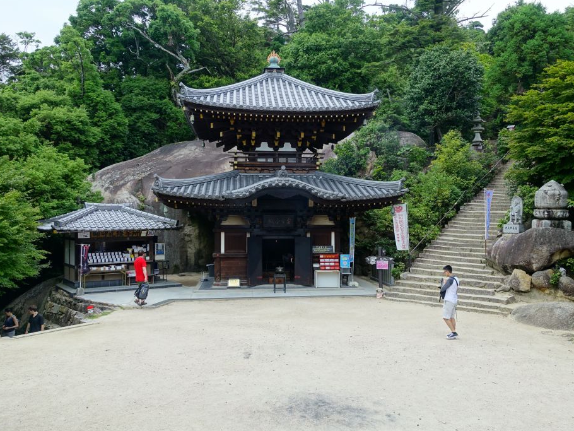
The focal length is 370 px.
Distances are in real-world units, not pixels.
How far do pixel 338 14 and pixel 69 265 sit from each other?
26.3 m

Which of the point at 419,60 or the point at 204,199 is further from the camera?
the point at 419,60

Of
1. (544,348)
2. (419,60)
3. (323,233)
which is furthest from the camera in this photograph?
(419,60)

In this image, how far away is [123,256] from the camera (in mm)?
15067

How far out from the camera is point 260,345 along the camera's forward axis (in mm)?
8054

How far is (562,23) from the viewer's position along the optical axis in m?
22.4

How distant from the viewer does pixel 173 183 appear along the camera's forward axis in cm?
1453

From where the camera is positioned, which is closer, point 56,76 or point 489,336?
point 489,336

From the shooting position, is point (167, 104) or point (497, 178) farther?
point (167, 104)

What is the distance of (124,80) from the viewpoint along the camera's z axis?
27.8 m

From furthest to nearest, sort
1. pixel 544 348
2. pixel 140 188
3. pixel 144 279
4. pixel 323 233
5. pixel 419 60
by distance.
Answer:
pixel 419 60 → pixel 140 188 → pixel 323 233 → pixel 144 279 → pixel 544 348

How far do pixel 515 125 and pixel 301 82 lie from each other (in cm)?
1649

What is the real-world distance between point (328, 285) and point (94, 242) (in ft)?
30.3

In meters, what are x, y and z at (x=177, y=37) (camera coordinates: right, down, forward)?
(-8.08, -13.17, 27.82)

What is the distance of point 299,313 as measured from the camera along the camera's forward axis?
1111 cm

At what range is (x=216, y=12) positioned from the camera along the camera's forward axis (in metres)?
29.4

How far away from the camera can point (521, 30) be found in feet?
74.6

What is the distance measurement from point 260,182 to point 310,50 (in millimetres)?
15970

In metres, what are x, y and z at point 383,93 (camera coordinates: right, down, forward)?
(6.89, -8.69, 26.54)

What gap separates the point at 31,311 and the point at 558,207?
54.8ft

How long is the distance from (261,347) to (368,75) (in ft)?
73.4

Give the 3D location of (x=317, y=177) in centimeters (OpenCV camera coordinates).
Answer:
(132, -162, 1603)

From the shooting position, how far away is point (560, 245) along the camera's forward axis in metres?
11.3
